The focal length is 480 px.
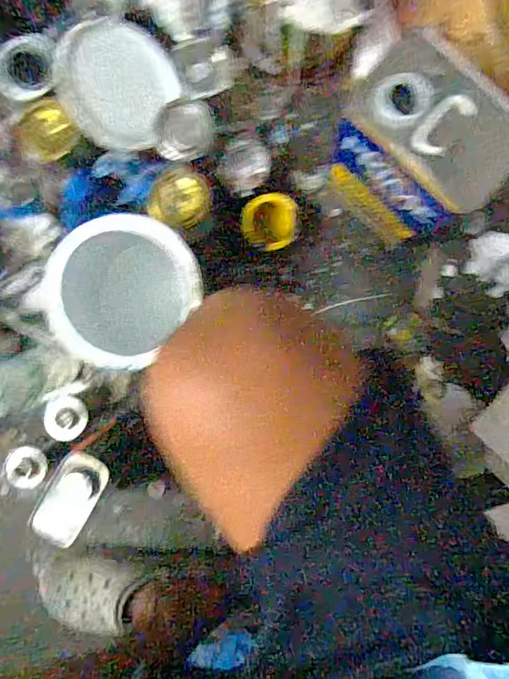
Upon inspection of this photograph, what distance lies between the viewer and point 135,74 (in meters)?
0.611

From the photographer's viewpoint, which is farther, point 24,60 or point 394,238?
point 394,238

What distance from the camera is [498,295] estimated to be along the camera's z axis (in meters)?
0.695

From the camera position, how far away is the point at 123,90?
1.987 ft

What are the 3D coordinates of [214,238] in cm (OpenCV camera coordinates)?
(-5.2, -13.2, 62.8)

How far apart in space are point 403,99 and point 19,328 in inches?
21.93

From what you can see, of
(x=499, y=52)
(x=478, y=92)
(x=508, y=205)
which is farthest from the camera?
(x=508, y=205)

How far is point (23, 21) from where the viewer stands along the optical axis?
59.8 centimetres

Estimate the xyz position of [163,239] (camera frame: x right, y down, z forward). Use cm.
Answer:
(-9.8, -10.7, 51.6)

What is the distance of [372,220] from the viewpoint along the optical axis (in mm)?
696

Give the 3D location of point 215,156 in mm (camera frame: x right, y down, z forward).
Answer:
(-49, -228, 601)

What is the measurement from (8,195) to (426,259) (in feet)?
1.916

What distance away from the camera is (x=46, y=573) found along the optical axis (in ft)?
2.379

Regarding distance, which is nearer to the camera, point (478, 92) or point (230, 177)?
point (478, 92)

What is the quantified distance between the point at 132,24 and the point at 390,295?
49.4 centimetres

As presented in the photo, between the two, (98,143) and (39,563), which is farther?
(39,563)

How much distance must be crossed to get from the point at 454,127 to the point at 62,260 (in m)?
0.421

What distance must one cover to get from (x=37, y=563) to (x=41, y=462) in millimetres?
224

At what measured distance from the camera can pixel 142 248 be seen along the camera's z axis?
1.708 feet

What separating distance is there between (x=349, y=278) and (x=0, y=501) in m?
0.640

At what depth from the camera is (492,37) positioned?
519 millimetres

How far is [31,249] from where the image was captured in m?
0.668

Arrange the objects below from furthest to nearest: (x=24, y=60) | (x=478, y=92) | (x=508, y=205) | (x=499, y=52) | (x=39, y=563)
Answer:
1. (x=39, y=563)
2. (x=508, y=205)
3. (x=24, y=60)
4. (x=499, y=52)
5. (x=478, y=92)
